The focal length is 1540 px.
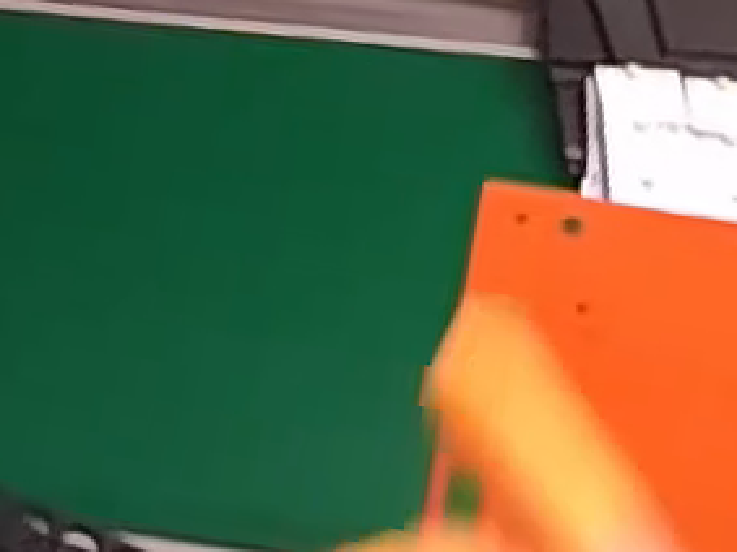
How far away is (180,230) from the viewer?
106.1cm

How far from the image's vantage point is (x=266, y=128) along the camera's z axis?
1.052m

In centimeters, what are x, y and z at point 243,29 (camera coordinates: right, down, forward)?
(-8.4, -16.6, 104.2)

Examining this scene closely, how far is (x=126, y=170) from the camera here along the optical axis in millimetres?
1050

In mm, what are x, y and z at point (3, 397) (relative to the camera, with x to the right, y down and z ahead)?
(-252, 85, 1051)

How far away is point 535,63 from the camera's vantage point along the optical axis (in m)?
1.016

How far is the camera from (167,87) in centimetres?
104.1

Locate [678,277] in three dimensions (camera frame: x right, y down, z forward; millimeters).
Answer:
(103, 0, 567)

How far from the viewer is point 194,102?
3.430 feet

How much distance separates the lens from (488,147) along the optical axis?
1.034 m

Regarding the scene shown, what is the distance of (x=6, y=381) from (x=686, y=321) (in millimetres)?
603

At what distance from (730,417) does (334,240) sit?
515 millimetres

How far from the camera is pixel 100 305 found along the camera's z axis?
106.0 centimetres

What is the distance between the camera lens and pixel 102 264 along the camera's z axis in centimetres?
105.8
